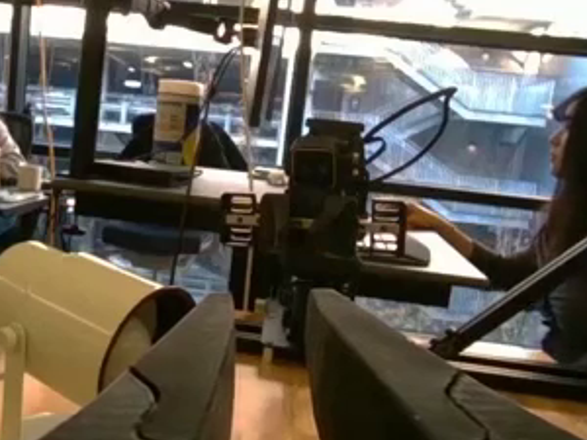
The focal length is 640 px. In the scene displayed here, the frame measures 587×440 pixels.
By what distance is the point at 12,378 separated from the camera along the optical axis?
442 mm

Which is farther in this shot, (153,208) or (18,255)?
(153,208)

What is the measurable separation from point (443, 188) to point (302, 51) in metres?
1.02

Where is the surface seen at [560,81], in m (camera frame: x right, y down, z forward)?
(1.315, -0.700, 3.400)

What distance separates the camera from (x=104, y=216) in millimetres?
1133

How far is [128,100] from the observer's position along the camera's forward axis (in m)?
2.99

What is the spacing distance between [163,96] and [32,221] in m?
1.18

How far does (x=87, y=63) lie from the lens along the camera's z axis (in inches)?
45.08

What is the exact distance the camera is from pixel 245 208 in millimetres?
654

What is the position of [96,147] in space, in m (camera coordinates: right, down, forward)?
(-0.380, -0.140, 1.181)

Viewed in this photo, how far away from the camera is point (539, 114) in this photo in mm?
3428

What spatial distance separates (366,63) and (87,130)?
238.1 cm

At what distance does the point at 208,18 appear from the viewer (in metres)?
1.28

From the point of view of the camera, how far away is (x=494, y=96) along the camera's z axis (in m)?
3.40

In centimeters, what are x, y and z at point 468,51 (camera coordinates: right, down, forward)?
(86.3, -85.1, 335.2)

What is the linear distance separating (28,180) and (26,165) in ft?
0.19

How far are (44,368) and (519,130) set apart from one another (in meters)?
3.32

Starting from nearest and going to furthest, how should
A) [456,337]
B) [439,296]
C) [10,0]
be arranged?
[456,337]
[439,296]
[10,0]

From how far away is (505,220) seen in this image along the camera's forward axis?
3502 mm

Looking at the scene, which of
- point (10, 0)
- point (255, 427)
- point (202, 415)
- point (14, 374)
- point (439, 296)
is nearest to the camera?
point (202, 415)

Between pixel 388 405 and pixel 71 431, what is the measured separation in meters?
0.03

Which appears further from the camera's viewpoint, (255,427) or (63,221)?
(63,221)

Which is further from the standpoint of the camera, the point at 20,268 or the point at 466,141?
the point at 466,141
